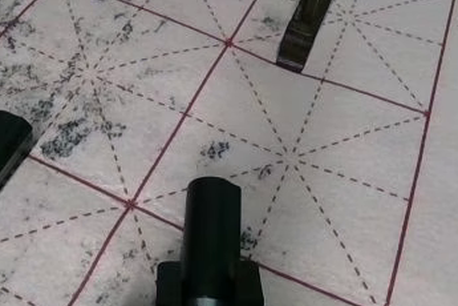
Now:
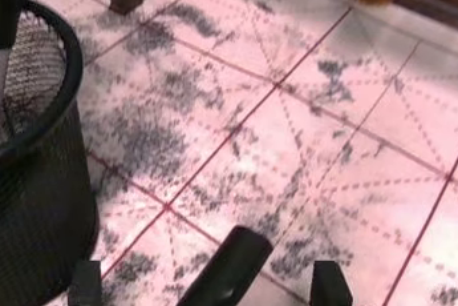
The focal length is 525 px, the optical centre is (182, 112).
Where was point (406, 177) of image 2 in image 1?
[185, 47]
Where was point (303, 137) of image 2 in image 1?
[82, 23]
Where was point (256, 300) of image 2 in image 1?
[23, 182]
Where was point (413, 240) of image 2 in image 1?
[187, 104]
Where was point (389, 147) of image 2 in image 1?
[171, 21]
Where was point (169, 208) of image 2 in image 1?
out of view
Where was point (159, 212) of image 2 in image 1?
out of view
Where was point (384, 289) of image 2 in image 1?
[154, 152]
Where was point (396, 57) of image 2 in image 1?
out of view
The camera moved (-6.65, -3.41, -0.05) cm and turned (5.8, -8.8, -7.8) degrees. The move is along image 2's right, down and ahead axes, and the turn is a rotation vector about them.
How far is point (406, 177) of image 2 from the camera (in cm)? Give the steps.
Same point in image 1: (185, 47)
Lens distortion: small
Without the rotation = (185, 47) rotated by (-5.8, 8.8, 7.8) degrees = (271, 106)
Disparity in x = 271 - 406 = -135 px
Pixels from centre = 271 - 182 = 89 px
Depth = (focal length × move right - pixels from centre × move ahead) / disparity = (525 × (-6.65) - 89 × (-0.05)) / (-135) = (-3491.25 - (-4.45)) / (-135) = -3486.8 / (-135) = 25.8 cm
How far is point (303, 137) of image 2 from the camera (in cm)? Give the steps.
Same point in image 1: (82, 23)
Lens distortion: small
Without the rotation = (82, 23) rotated by (-5.8, 8.8, 7.8) degrees = (173, 71)
Disparity in x = 173 - 303 = -130 px
Pixels from centre = 173 - 182 = -9 px
Depth = (focal length × move right - pixels from centre × move ahead) / disparity = (525 × (-6.65) - (-9) × (-0.05)) / (-130) = (-3491.25 - 0.45) / (-130) = -3491.7 / (-130) = 26.9 cm
